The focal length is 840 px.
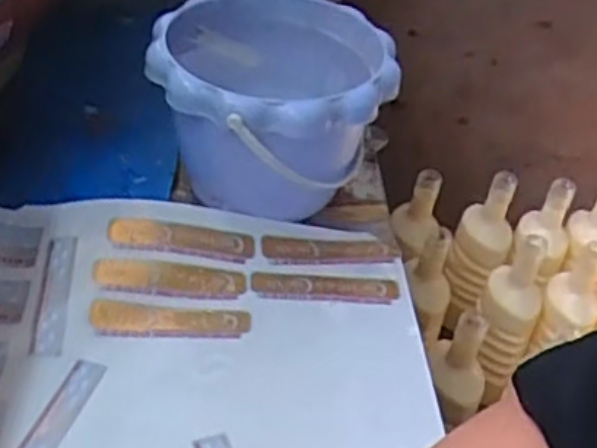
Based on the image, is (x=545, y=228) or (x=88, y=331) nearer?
(x=88, y=331)

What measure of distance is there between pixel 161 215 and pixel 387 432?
19.2 centimetres

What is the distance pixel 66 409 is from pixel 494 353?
29.97 inches

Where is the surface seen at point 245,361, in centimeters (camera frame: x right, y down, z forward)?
(-3.0, 7.7, 47.4)

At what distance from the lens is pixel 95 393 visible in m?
0.444

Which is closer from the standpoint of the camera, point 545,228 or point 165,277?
point 165,277

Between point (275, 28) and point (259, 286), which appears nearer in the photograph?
point (259, 286)

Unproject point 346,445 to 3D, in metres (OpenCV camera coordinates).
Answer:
(0.025, 0.115, 0.440)

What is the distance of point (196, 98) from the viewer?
1.553 ft

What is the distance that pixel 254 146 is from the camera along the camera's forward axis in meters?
0.477

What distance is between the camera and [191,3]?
0.555 meters

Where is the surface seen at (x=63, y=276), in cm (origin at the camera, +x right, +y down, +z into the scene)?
(-13.7, 3.1, 48.9)

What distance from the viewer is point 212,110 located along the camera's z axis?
18.62 inches

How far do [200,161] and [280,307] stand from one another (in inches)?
4.20

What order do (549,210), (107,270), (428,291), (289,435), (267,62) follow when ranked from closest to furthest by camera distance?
(289,435) < (107,270) < (267,62) < (428,291) < (549,210)

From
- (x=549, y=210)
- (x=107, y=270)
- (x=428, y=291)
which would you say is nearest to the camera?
(x=107, y=270)

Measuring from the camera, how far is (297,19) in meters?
0.579

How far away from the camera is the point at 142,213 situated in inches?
20.50

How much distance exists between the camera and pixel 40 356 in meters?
0.460

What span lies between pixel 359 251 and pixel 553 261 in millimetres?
667

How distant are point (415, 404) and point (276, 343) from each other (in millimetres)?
85

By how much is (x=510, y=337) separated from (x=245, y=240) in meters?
0.629

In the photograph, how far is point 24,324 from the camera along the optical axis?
46.9 cm
